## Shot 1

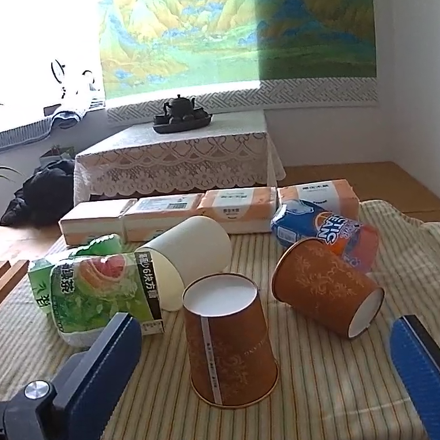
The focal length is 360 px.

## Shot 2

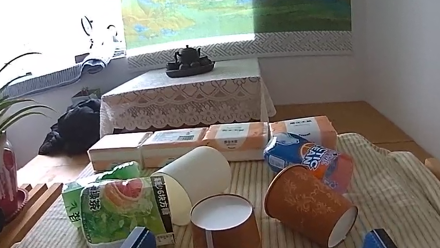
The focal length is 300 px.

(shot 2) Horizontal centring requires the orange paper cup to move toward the left.
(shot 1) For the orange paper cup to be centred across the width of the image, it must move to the left.
